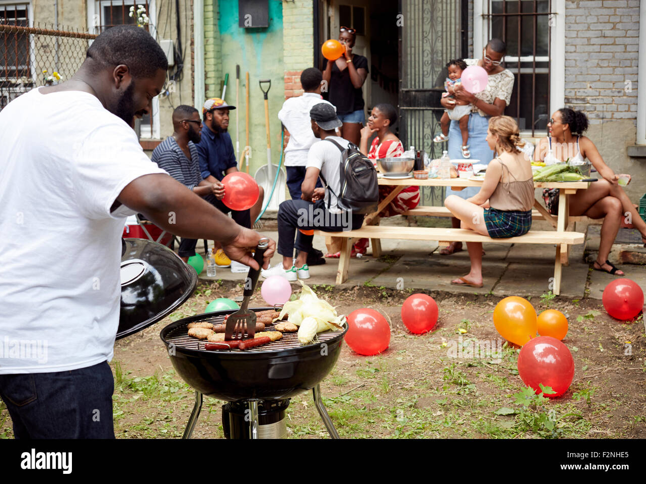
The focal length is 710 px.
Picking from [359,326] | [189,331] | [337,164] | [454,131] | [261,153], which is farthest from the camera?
[261,153]

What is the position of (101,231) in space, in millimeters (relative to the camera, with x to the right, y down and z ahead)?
(-686, -34, 2207)

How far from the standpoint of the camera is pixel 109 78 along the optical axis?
2226 millimetres

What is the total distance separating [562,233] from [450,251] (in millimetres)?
1841

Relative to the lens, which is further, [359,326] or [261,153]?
[261,153]

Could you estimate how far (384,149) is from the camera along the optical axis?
7522 mm

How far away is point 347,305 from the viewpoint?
6.46 metres

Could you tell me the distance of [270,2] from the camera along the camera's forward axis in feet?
33.3

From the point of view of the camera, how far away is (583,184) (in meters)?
6.49

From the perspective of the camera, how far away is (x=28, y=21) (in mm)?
11348

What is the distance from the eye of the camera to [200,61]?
10.3 meters

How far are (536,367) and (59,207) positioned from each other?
3.03 m

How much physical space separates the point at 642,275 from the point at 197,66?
6666 millimetres

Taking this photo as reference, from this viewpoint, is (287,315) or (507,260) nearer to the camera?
(287,315)

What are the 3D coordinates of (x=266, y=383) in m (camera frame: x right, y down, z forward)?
(-0.22, 0.56, 2.80)

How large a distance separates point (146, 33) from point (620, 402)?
341 cm

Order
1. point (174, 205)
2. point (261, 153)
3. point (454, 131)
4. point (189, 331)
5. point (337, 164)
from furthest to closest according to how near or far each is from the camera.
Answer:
point (261, 153)
point (454, 131)
point (337, 164)
point (189, 331)
point (174, 205)

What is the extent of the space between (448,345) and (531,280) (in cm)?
186

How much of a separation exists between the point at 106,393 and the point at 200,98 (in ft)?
28.2

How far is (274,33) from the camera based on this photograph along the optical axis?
1021cm

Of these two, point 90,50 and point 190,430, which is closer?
point 90,50

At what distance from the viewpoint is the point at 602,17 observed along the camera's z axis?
868 cm

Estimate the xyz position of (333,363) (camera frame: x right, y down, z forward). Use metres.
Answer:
(0.04, 0.52, 3.05)
